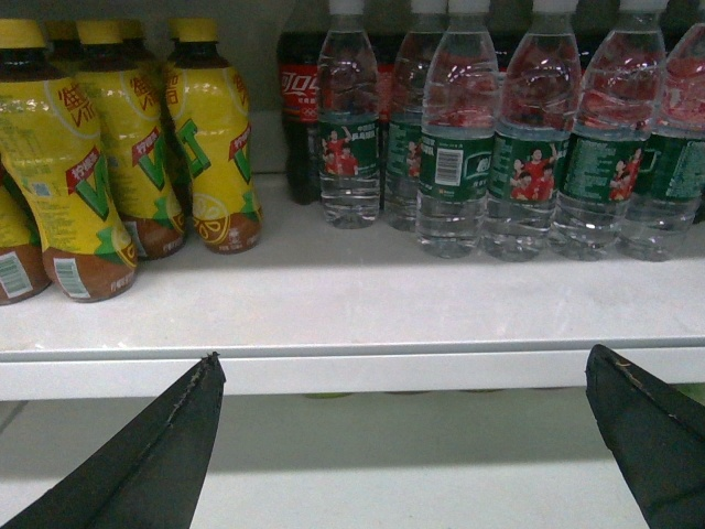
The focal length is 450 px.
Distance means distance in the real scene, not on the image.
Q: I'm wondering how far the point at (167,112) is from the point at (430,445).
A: Estimated: 47.2 centimetres.
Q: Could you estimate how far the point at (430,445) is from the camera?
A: I'd say 55.4 centimetres.
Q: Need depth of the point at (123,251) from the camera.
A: 36.7 centimetres.
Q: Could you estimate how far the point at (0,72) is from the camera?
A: It's 28.3 centimetres away.
